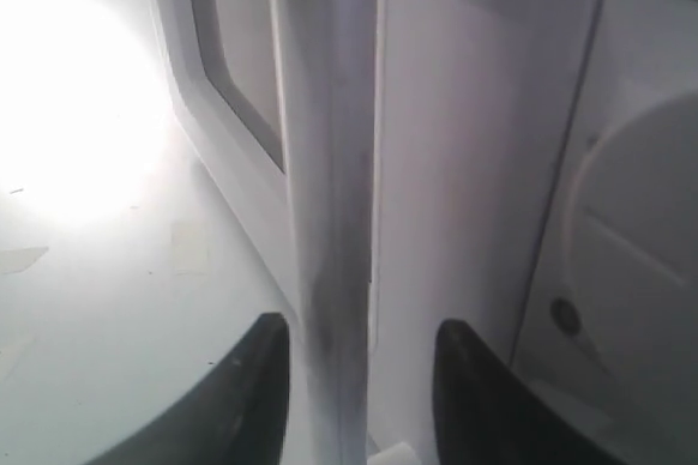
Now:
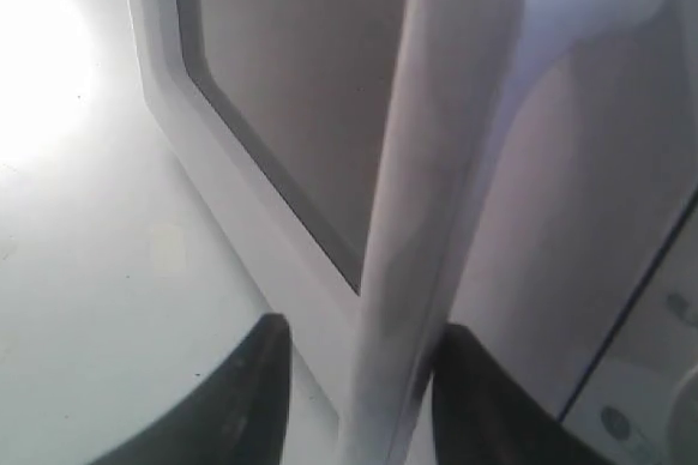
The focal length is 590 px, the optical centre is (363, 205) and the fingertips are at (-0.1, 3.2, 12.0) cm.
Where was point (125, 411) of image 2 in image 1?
[135, 401]
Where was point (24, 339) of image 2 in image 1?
[47, 334]
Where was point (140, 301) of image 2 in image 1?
[160, 294]
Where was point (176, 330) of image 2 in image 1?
[192, 320]
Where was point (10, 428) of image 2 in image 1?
[24, 418]
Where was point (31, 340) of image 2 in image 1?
[54, 335]
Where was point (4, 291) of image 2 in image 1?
[32, 289]
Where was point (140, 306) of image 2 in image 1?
[159, 299]
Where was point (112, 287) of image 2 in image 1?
[134, 282]
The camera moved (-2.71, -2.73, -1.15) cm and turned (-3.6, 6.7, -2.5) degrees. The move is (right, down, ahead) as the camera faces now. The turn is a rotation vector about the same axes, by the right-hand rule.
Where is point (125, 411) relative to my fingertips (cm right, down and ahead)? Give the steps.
In image 1: (135, 401)
Lens distortion: small
Corrected for the turn = (135, 401) rotated by (3.6, -6.7, 2.5) degrees = (49, 358)
Parallax in x = 49 - 125 = -76 px
Pixels from centre = 49 - 363 = -314 px
Depth = (focal length * move right - pixels from centre * move ahead) / parallax = (590 * (-2.71) - (-314) * (-1.15)) / (-76) = (-1598.9 - 361.1) / (-76) = -1960 / (-76) = 25.8 cm
Right of the camera ≈ -10.3 cm
Down from the camera ≈ 8.9 cm
Offset = (right, down, depth) - fingertips = (-10.3, 8.9, 25.8) - (-0.1, 3.2, 12.0) = (-10.2, 5.7, 13.8) cm
Between the fingers? no
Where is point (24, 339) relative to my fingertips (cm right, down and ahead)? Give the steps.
In image 1: (47, 334)
Lens distortion: small
Corrected for the turn = (47, 334) rotated by (3.6, -6.7, 2.5) degrees = (-49, 287)
Parallax in x = -49 - 24 = -73 px
Pixels from centre = -49 - 363 = -412 px
Depth = (focal length * move right - pixels from centre * move ahead) / parallax = (590 * (-2.71) - (-412) * (-1.15)) / (-73) = (-1598.9 - 473.8) / (-73) = -2072.7 / (-73) = 28.4 cm
Right of the camera ≈ -16.1 cm
Down from the camera ≈ 6.4 cm
Offset = (right, down, depth) - fingertips = (-16.1, 6.4, 28.4) - (-0.1, 3.2, 12.0) = (-16.0, 3.2, 16.4) cm
Between the fingers? no
